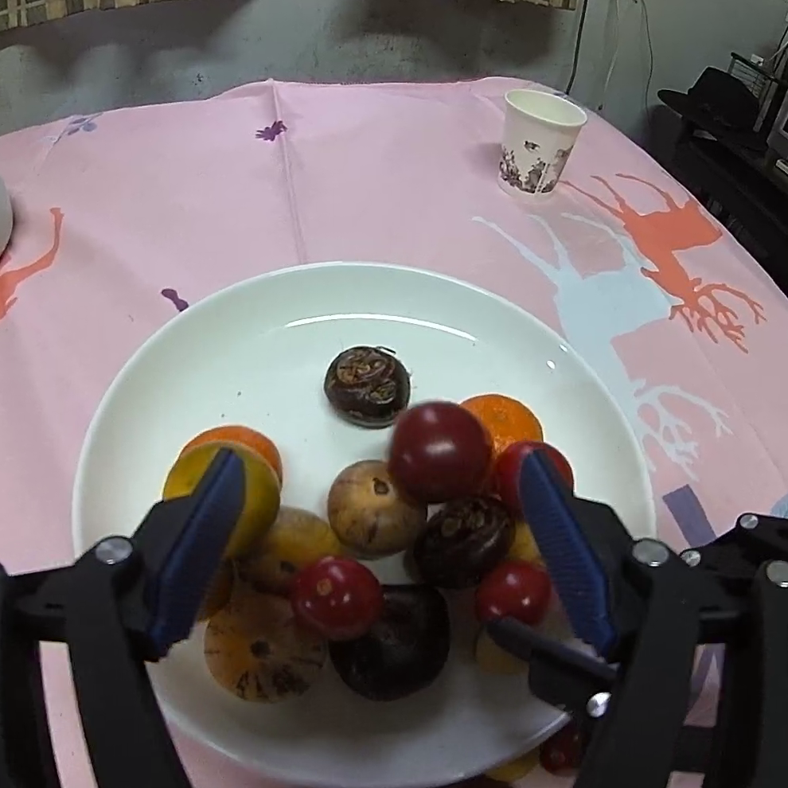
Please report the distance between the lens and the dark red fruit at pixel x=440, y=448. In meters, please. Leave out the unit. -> 0.167
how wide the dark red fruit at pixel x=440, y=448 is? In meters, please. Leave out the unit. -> 0.037
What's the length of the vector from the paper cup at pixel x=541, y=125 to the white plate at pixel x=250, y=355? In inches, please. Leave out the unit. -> 11.0
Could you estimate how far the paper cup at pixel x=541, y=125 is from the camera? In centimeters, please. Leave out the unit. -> 34.7
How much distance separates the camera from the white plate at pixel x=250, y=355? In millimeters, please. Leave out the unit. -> 250
